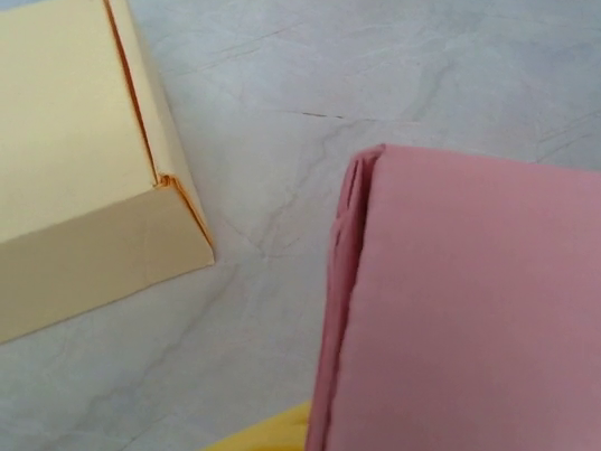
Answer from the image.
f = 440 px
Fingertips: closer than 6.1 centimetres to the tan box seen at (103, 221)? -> no
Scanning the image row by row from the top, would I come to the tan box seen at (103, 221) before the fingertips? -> yes
